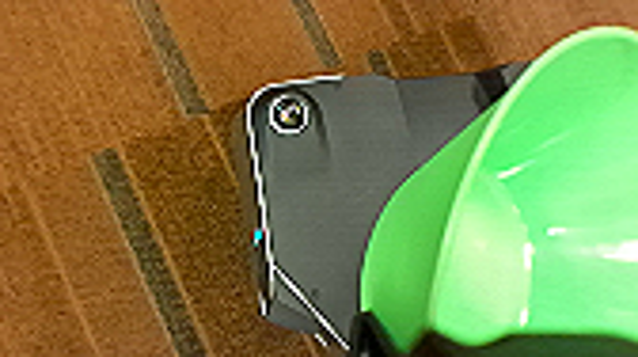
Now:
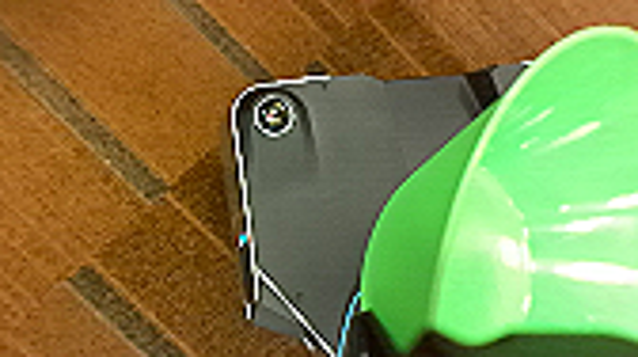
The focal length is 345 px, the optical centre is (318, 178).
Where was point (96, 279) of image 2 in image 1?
[116, 166]
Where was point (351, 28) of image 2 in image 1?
[421, 35]
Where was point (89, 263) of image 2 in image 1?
[115, 150]
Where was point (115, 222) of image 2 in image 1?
[151, 123]
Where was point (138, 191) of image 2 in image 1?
[181, 105]
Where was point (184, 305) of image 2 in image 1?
[182, 219]
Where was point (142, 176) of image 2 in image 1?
[189, 93]
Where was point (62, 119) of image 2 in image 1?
[141, 21]
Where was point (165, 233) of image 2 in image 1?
[190, 149]
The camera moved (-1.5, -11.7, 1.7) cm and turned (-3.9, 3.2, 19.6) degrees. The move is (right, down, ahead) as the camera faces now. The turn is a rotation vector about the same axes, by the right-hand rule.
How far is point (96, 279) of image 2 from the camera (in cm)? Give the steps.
In image 1: (116, 166)
Lens distortion: small
Corrected for the turn = (116, 166) rotated by (3.9, -3.2, -19.6) degrees = (94, 216)
Shift in y = 216 − 279 = -63 px
Pixels from centre = 216 − 178 = 38 px
Depth = (focal length × move down − pixels from centre × move ahead) ÷ shift = (345 × (-11.7) − 38 × 1.7) ÷ (-63) = (-4036.5 − 64.6) ÷ (-63) = -4101.1 ÷ (-63) = 65.1 cm
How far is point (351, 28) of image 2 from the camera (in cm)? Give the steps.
In image 1: (421, 35)
Lens distortion: small
Corrected for the turn = (421, 35) rotated by (3.9, -3.2, -19.6) degrees = (345, -15)
Shift in y = -15 − 28 = -43 px
Pixels from centre = -15 − 178 = -193 px
Depth = (focal length × move down − pixels from centre × move ahead) ÷ shift = (345 × (-11.7) − (-193) × 1.7) ÷ (-43) = (-4036.5 − (-328.1)) ÷ (-43) = -3708.4 ÷ (-43) = 86.2 cm
